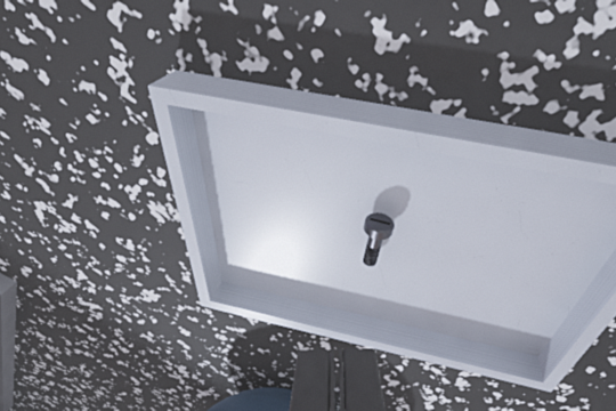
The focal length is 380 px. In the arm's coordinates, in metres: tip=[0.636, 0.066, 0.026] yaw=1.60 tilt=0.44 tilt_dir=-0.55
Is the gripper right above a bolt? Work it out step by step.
Bolt: at (377, 232)
Where the gripper would land: (373, 233)
Error right in the image ≈ 0.001 m
Error up in the image ≈ 0.001 m
Image right, in the arm's axes = (cos(yaw), sin(yaw)) = (cos(1.60), sin(1.60)) = (-0.029, 1.000)
Image up, in the arm's axes = (-sin(yaw), cos(yaw)) = (-1.000, -0.029)
Move = error right · image right + error up · image up = 0.001 · (-0.029, 1.000) + 0.001 · (-1.000, -0.029) = (-0.001, 0.001) m
Goal = tip + move = (0.636, 0.066) + (-0.001, 0.001) = (0.635, 0.067) m
Length of the move = √((-0.001)² + 0.001²) = 0.001 m
Lined up (within 0.02 m)? 0.001 < 0.02, so yes
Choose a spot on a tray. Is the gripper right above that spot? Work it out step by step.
Tray: at (456, 236)
Where the gripper would land: (373, 233)
Error right in the image ≈ 0.031 m
Error up in the image ≈ -0.006 m
Image right, in the arm's axes = (cos(yaw), sin(yaw)) = (cos(1.60), sin(1.60)) = (-0.029, 1.000)
Image up, in the arm's axes = (-sin(yaw), cos(yaw)) = (-1.000, -0.029)
Move = error right · image right + error up · image up = 0.031 · (-0.029, 1.000) + (-0.006) · (-1.000, -0.029) = (0.005, 0.031) m
Goal = tip + move = (0.636, 0.066) + (0.005, 0.031) = (0.641, 0.097) m
Length of the move = √(0.005² + 0.031²) = 0.031 m
Lined up (within 0.02 m)? 0.031 ≥ 0.02, so no
